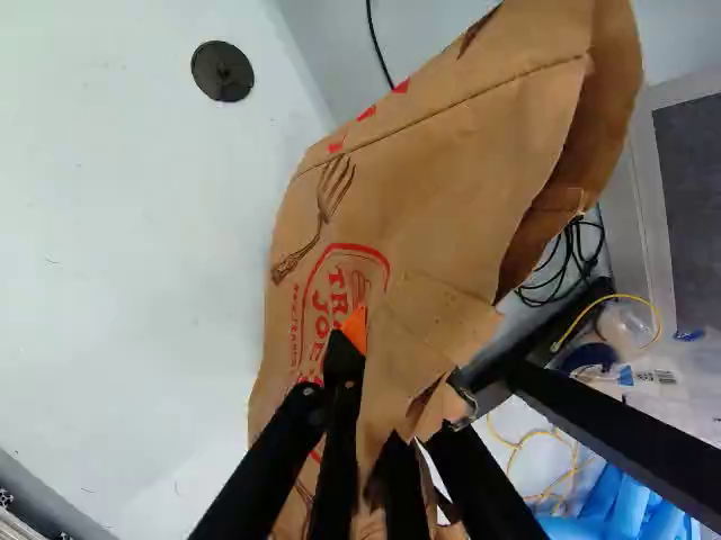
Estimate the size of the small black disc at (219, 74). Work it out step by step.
True size ≈ 7.3 cm
Edges: (203, 91), (242, 52)
Size in the image = √((242 - 203)² + (91 - 52)²) = 55 px
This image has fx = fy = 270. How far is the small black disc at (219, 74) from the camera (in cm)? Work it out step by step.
Depth = focal length × true size / size in the image = 270 × 7.3 / 55 = 35.8 cm
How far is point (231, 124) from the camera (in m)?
0.355
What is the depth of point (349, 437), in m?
0.104
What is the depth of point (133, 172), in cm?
32.5
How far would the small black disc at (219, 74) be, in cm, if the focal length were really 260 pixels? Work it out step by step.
Depth = focal length × true size / size in the image = 260 × 7.3 / 55 = 34.5 cm
